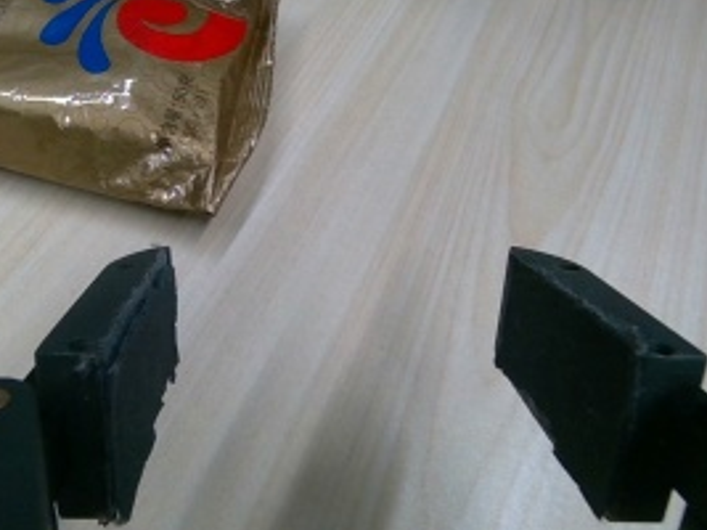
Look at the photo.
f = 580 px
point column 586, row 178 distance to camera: 19.0 centimeters
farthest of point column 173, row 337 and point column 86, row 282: point column 86, row 282
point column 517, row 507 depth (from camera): 13.4 centimeters
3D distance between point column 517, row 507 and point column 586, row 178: 10.5 centimeters
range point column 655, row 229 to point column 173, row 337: 15.1 centimeters
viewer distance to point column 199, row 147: 15.1 centimeters
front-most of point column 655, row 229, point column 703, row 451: point column 703, row 451
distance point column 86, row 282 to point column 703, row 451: 13.2 centimeters
